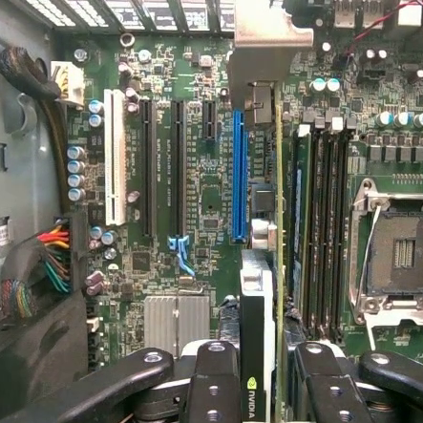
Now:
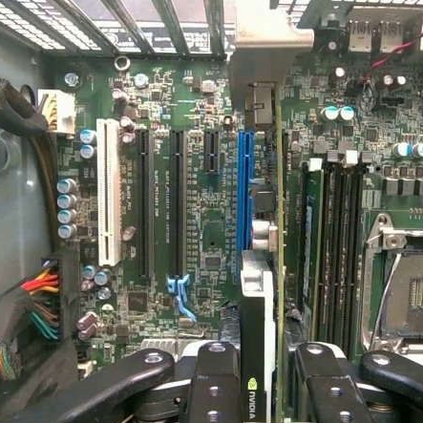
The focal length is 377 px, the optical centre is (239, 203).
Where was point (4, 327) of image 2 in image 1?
[22, 270]
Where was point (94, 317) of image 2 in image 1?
[100, 276]
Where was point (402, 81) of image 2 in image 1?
[383, 55]
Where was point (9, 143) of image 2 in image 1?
[26, 107]
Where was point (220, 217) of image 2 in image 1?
[217, 182]
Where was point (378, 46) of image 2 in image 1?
[361, 22]
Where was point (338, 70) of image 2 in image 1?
[324, 44]
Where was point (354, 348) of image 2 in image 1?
[343, 304]
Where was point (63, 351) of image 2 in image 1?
[73, 300]
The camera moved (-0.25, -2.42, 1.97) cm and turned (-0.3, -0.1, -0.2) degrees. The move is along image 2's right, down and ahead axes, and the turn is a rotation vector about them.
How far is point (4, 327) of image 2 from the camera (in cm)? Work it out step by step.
Match in image 1: (22, 270)
Lens distortion: small
Without the rotation = (22, 270) rotated by (0.3, 0.1, 0.2) degrees = (23, 267)
Disparity in y = 267 - 327 = -60 px
Pixels from centre = 267 - 203 = 64 px
Depth = (focal length × move down - pixels from centre × move ahead) / disparity = (377 × (-2.42) - 64 × 1.97) / (-60) = (-912.34 - 126.08) / (-60) = -1038.42 / (-60) = 17.3 cm
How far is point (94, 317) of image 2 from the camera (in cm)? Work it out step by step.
Match in image 1: (100, 276)
Lens distortion: small
Without the rotation = (100, 276) rotated by (0.3, 0.1, 0.2) degrees = (101, 273)
Disparity in y = 273 - 317 = -44 px
Pixels from centre = 273 - 203 = 70 px
Depth = (focal length × move down - pixels from centre × move ahead) / disparity = (377 × (-2.42) - 70 × 1.97) / (-44) = (-912.34 - 137.9) / (-44) = -1050.24 / (-44) = 23.9 cm
